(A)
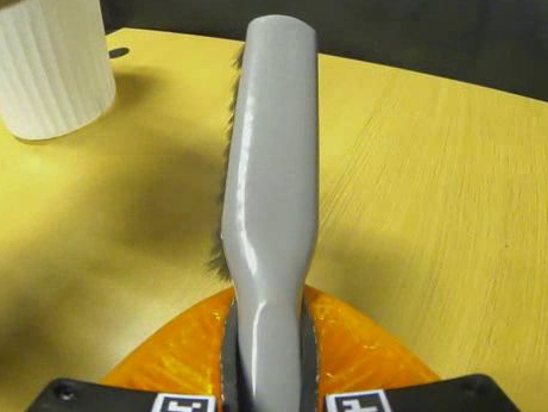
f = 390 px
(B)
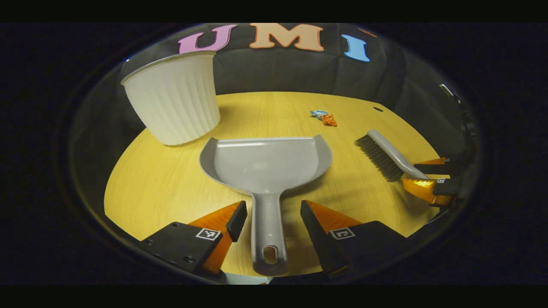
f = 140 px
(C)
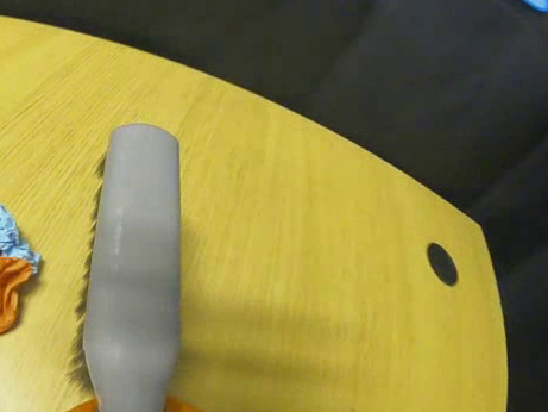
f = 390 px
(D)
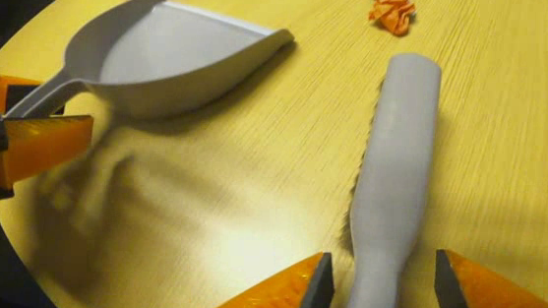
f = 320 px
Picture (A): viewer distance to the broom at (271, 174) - 12.8 cm
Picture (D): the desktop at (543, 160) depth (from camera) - 17.6 cm
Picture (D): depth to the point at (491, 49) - 23.8 cm
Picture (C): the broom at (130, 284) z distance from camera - 11.5 cm
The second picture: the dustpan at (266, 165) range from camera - 23.0 cm
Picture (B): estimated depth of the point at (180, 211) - 16.0 cm
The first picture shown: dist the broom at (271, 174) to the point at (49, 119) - 40.7 cm
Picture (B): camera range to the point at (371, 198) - 17.1 cm
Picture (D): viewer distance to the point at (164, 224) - 20.0 cm
